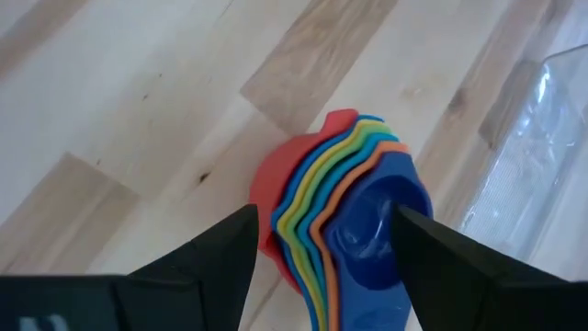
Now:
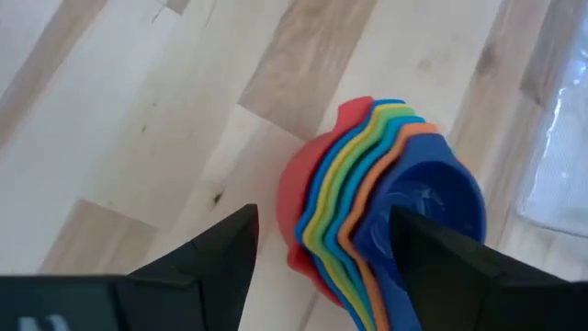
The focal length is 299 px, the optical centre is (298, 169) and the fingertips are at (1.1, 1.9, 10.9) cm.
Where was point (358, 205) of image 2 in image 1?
[332, 204]
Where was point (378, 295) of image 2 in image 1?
[335, 285]
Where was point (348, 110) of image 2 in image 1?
[335, 118]
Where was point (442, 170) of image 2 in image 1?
[405, 186]
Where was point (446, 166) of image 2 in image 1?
[410, 183]
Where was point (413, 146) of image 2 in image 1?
[386, 161]
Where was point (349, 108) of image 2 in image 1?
[336, 116]
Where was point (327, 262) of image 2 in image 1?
[295, 250]
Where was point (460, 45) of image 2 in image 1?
[439, 83]
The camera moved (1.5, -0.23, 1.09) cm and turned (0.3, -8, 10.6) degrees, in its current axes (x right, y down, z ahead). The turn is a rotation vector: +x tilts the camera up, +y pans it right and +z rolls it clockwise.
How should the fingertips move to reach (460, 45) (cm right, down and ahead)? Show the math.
Same point in image 1: (439, 83)
Lens distortion: small
With the camera's turn undone = (439, 83) rotated by (-0.3, 8, -10.6) degrees = (473, 48)
Parallax in x = 473 − 460 = 13 px
Pixels from centre = 473 − 298 = 175 px
Depth = (focal length × move right − pixels from centre × move ahead) / parallax = (299 × 1.5 − 175 × 1.09) / 13 = (448.5 − 190.75) / 13 = 257.75 / 13 = 19.8 cm
Right of the camera = (x − centre x) × depth / focal length = (460 − 298) × 19.8 / 299 = 10.7 cm
Down from the camera = (y − centre y) × depth / focal length = (45 − 169) × 19.8 / 299 = -8.2 cm
Offset = (right, down, depth) − fingertips = (10.7, -8.2, 19.8) − (1.1, 1.9, 10.9) = (9.6, -10.1, 8.9) cm
Between the fingers? no
